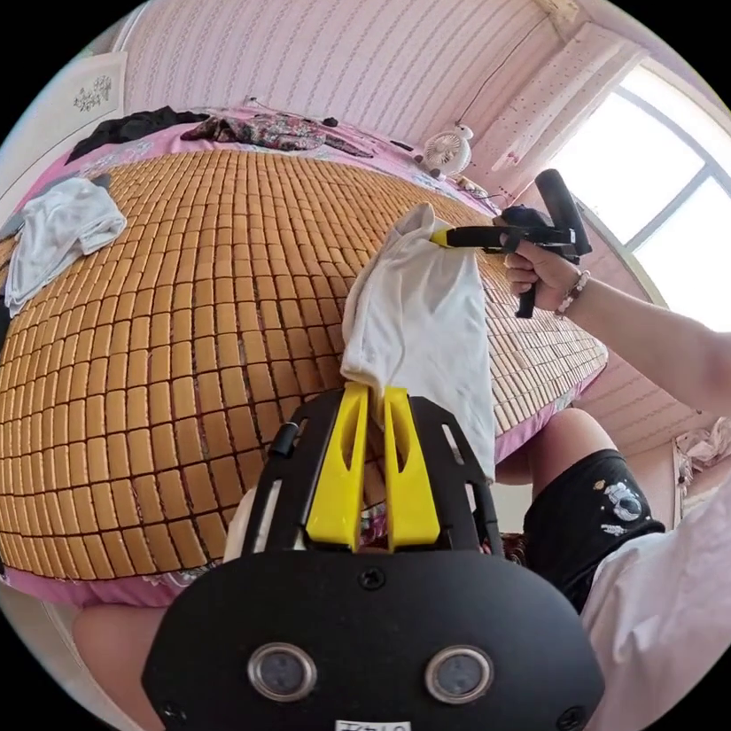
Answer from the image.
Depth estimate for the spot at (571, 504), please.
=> Around 23.9 cm.
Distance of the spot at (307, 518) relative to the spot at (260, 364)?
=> Around 19.3 cm.
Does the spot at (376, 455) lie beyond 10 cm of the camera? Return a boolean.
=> True
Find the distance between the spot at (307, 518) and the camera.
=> Around 6.2 cm.
